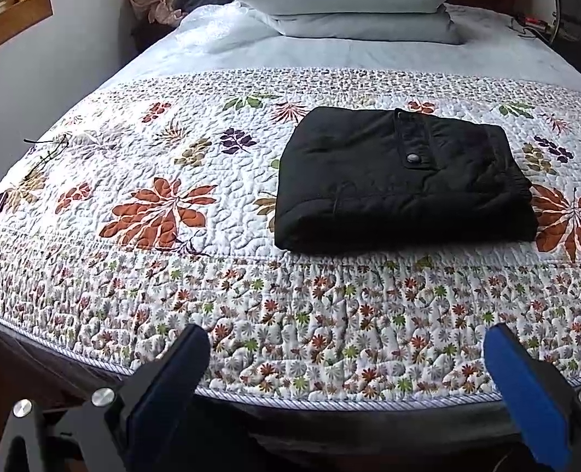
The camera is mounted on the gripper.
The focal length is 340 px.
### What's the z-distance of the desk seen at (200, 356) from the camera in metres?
The camera can't see the desk from here.

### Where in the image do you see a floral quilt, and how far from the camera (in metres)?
(137, 292), 0.370 meters

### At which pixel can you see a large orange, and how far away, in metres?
There isn't a large orange in this view.

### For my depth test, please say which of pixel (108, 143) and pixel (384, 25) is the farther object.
Pixel (384, 25).

